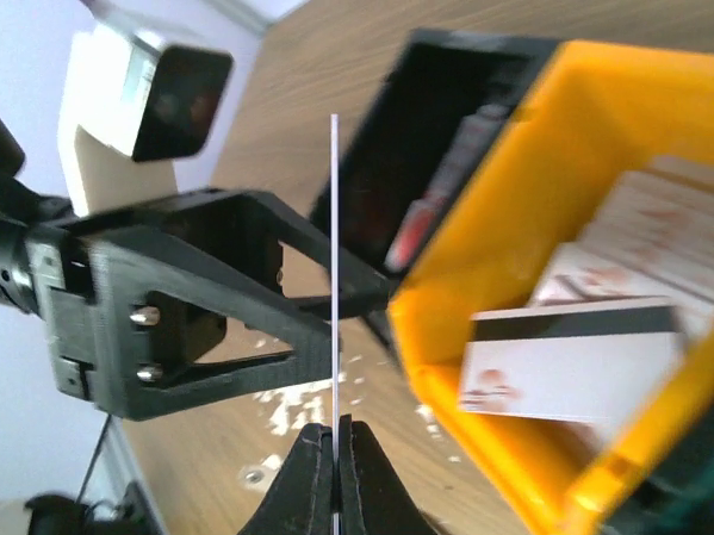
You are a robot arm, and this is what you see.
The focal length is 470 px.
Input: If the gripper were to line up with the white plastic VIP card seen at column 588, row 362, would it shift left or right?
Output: My answer: right.
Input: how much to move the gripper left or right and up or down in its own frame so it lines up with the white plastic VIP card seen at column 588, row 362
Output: It's 10.7 cm to the right and 4.3 cm down in the gripper's frame.
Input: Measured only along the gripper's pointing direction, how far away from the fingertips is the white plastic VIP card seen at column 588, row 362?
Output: Approximately 9.0 cm.
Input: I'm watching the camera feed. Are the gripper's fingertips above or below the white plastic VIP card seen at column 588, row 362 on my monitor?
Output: The gripper's fingertips appear below the white plastic VIP card seen at column 588, row 362 in the 2D image.
